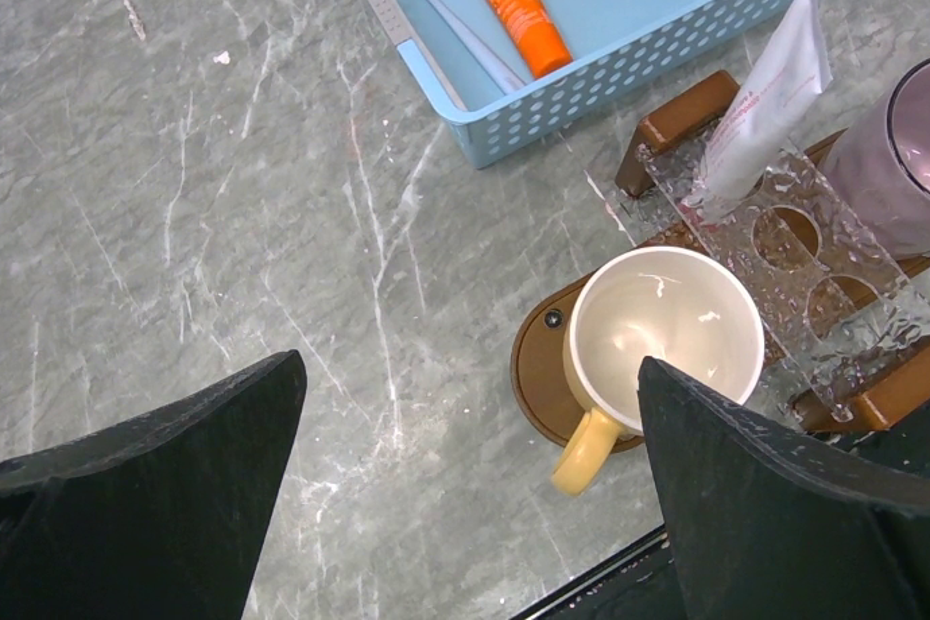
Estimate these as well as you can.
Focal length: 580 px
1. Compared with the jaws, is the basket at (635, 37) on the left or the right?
right
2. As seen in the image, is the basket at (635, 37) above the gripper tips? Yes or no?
yes
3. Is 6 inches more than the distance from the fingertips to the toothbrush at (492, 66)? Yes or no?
no
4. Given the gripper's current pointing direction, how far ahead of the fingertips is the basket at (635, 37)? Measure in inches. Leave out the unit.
9.6
